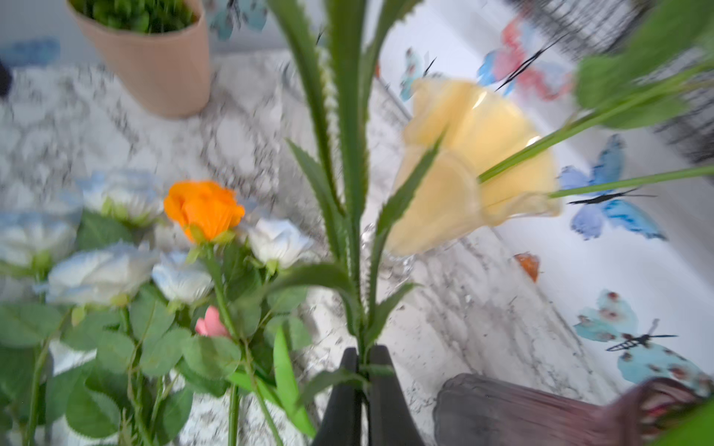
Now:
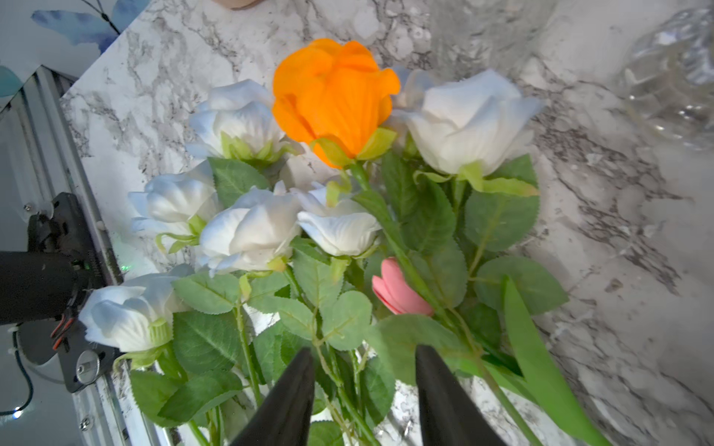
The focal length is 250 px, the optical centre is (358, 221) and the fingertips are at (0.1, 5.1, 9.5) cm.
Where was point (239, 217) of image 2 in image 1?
[101, 259]
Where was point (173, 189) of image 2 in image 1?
[36, 225]
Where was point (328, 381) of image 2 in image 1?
[128, 406]
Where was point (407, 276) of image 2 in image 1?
[222, 319]
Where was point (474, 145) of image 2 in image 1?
[276, 251]
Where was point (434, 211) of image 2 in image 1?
[251, 283]
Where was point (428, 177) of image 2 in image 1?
[252, 262]
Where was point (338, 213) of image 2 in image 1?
[186, 270]
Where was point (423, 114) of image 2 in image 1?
[255, 229]
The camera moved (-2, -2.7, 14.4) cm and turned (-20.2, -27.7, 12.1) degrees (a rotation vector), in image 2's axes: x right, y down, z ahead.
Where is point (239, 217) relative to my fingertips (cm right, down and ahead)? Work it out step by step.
Match in image 1: (101, 259)
Lens distortion: small
Corrected for the turn = (101, 259) rotated by (20.2, 27.7, -12.1) degrees = (279, 199)
Shift in x = 279 - 239 = 40 px
Pixels from centre = 279 - 358 = -79 px
Depth = (focal length · move right - pixels from centre · move ahead) / shift = (250 · (-2) - (-79) · 14.4) / 40 = (-500 - (-1137.6)) / 40 = 637.6 / 40 = 15.9 cm
Right of the camera = (x - centre x) · depth / focal length = (239 - 358) · 15.9 / 250 = -7.6 cm
Down from the camera = (y - centre y) · depth / focal length = (217 - 221) · 15.9 / 250 = -0.3 cm
Offset = (right, down, depth) - fingertips = (-7.6, -0.3, 15.9) - (0.1, 5.1, 9.5) = (-7.7, -5.4, 6.4) cm
Is that point where the fingertips would close? no
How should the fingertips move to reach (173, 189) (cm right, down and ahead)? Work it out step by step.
Match in image 1: (36, 225)
Lens distortion: small
Corrected for the turn = (36, 225) rotated by (20.2, 27.7, -12.1) degrees = (239, 184)
Shift in x = 239 - 173 = 66 px
Pixels from centre = 239 - 358 = -119 px
Depth = (focal length · move right - pixels from centre · move ahead) / shift = (250 · (-2) - (-119) · 14.4) / 66 = (-500 - (-1713.6)) / 66 = 1213.6 / 66 = 18.4 cm
Right of the camera ≈ -13.7 cm
Down from the camera ≈ -2.2 cm
Offset = (right, down, depth) - fingertips = (-13.7, -2.2, 18.4) - (0.1, 5.1, 9.5) = (-13.8, -7.3, 8.9) cm
Is that point where the fingertips would close? no
